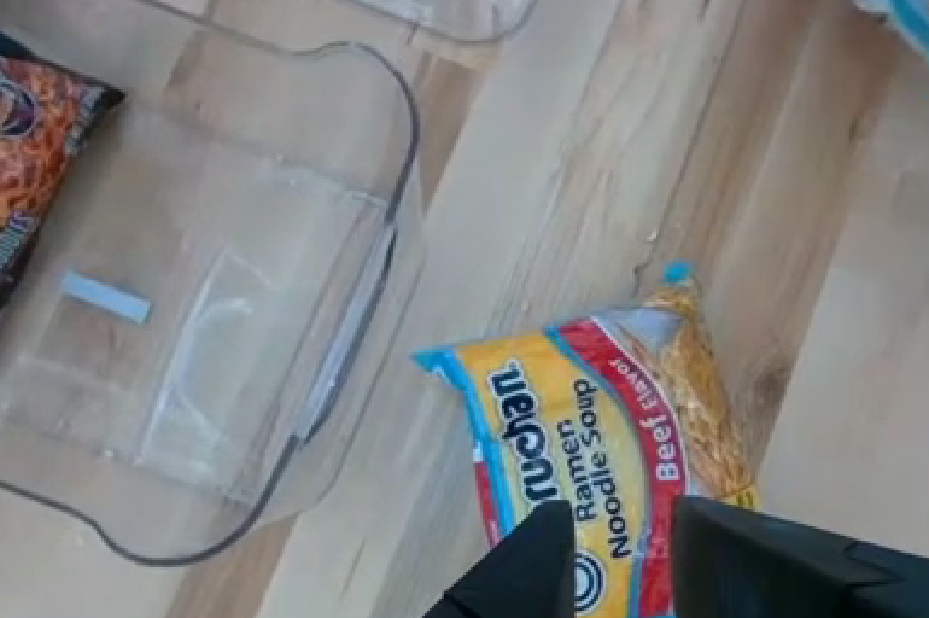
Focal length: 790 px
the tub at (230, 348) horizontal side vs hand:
Left
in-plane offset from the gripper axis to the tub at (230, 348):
Left by 14.8cm, down by 3.9cm
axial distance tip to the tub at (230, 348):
22.8cm
